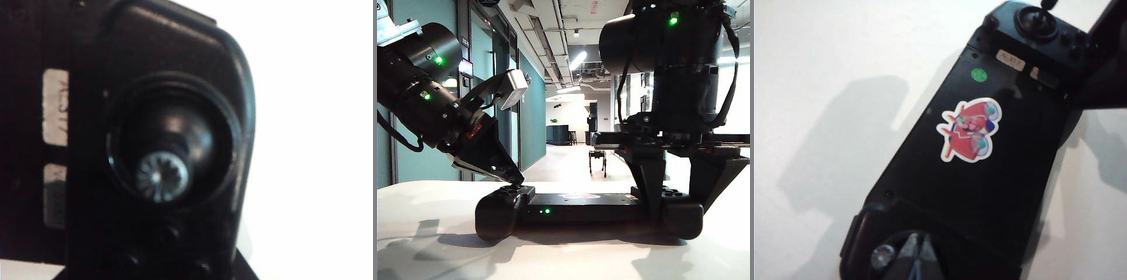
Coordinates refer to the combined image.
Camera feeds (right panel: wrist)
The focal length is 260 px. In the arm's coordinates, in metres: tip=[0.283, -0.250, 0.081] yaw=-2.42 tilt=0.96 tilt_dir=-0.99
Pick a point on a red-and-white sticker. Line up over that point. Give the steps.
Red-and-white sticker: at (967, 130)
Spot straight below the gripper: (907, 253)
Gap right in the image ≈ 0.026 m
Gap up in the image ≈ 0.064 m
Image right, in the arm's axes = (cos(yaw), sin(yaw)) = (cos(-2.42), sin(-2.42)) = (-0.751, -0.661)
Image up, in the arm's axes = (-sin(yaw), cos(yaw)) = (0.661, -0.751)
Move = gap right × image right + gap up × image up = 0.026 × (-0.751, -0.661) + 0.064 × (0.661, -0.751) = (0.023, -0.065) m
New position = tip + move = (0.283, -0.250) + (0.023, -0.065) = (0.306, -0.315) m
Distance to move = √(0.023² + (-0.065)²) = 0.069 m
Lined up before the move (within 0.02 m)? 0.069 ≥ 0.02, so no
